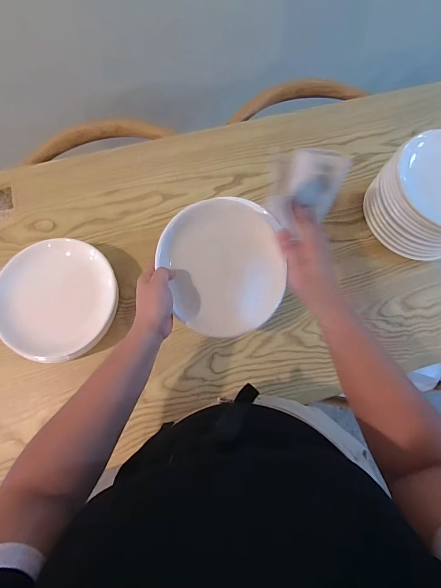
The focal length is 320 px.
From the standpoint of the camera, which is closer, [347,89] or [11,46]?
[347,89]

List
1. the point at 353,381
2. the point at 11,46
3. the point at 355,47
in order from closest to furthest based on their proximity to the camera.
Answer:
the point at 353,381 < the point at 11,46 < the point at 355,47

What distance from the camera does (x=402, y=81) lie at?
1965 millimetres

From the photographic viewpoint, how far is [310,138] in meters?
0.691

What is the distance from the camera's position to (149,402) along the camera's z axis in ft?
1.850

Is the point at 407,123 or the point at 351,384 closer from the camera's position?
the point at 351,384

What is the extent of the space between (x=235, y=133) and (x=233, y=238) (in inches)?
11.48

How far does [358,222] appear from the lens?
2.097 ft

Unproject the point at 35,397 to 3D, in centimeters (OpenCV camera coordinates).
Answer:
(-30.9, 16.8, 56.3)

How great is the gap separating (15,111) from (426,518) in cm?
149.2

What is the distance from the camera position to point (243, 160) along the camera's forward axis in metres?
0.650

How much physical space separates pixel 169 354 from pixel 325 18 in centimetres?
237.9

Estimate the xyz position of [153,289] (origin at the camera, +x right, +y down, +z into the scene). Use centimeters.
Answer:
(-8.4, -1.0, 40.8)

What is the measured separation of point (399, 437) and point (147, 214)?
1.778 ft

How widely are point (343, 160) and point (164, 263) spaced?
0.276 meters

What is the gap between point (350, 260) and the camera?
24.87 inches

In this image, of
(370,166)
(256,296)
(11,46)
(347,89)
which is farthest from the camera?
(11,46)

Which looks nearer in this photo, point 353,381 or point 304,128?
point 353,381

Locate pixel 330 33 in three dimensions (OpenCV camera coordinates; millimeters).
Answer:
(692, -1643, 1874)

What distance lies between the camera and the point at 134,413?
0.557m

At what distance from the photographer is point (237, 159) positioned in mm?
649

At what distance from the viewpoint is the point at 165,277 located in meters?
0.422

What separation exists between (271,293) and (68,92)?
117.5 centimetres
